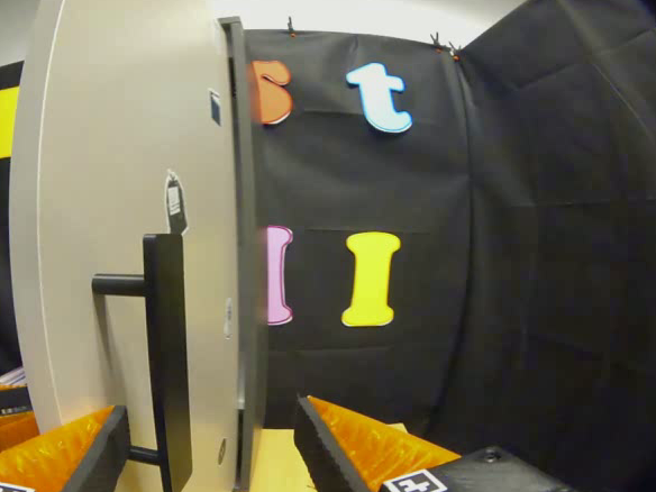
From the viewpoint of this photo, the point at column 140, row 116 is 17.8 cm away.
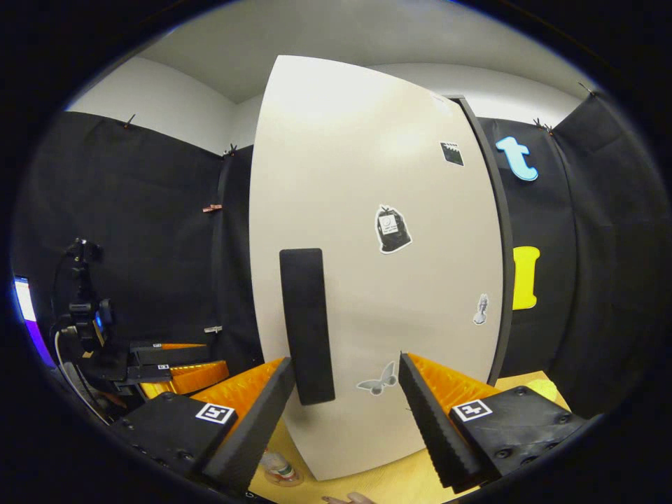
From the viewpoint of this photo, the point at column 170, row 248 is 88.2 cm away.
